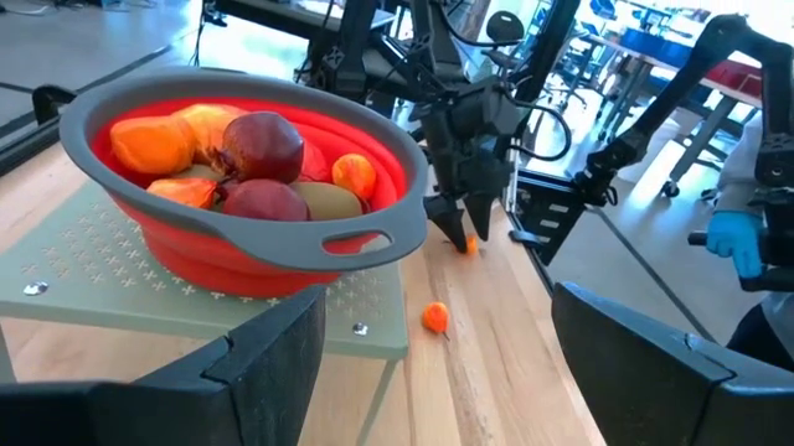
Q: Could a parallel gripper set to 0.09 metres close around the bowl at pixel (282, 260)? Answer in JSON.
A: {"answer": false}
